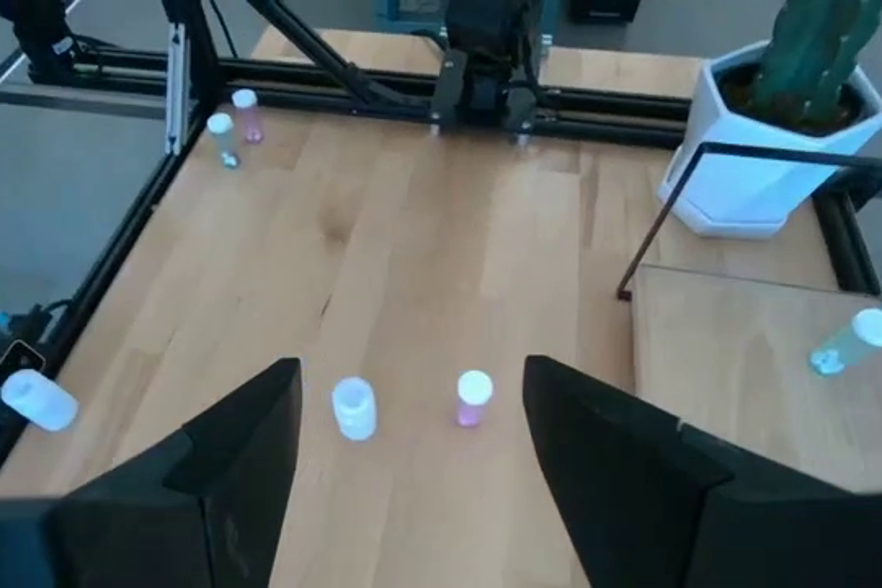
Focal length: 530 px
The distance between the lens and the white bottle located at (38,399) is 43.3 cm.
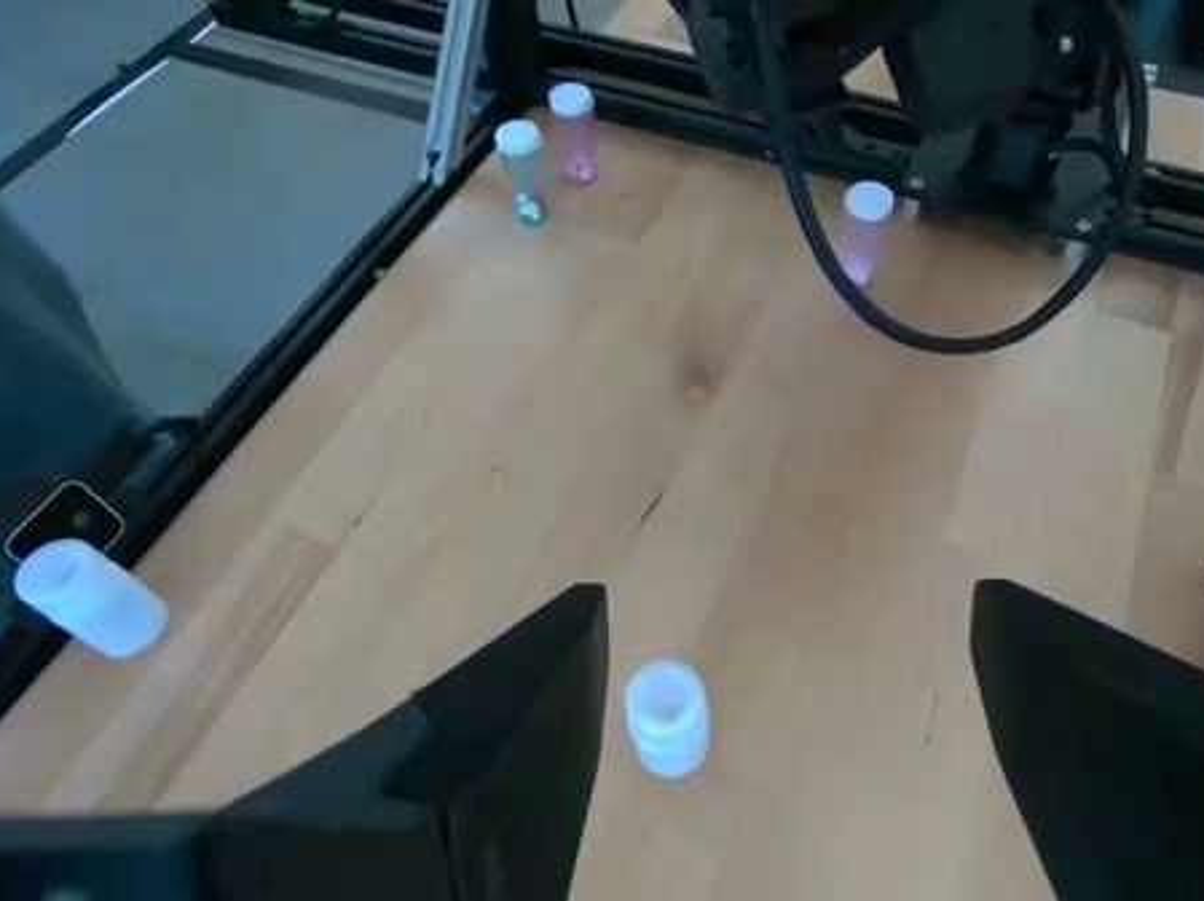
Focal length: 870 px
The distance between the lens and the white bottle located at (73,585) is 37.2 cm.
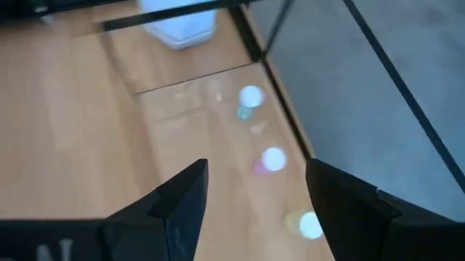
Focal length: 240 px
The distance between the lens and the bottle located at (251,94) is 28.8 cm.
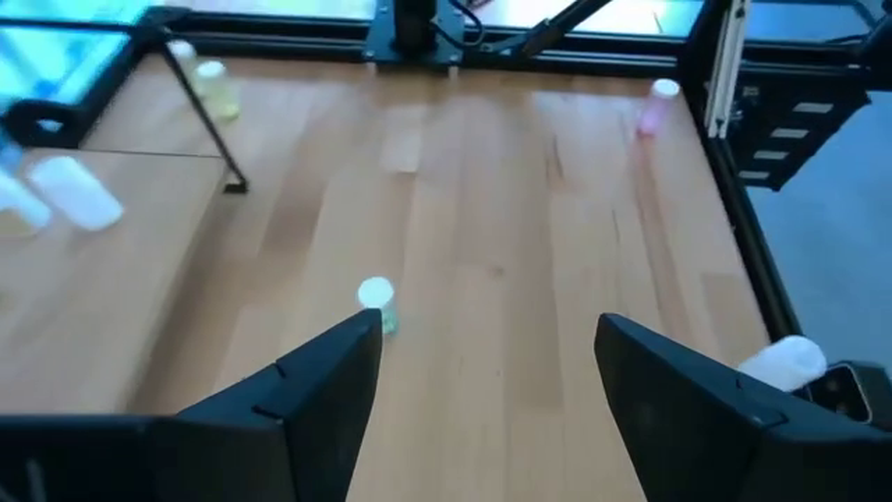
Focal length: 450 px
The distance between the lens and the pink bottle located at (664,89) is 49.1 cm.
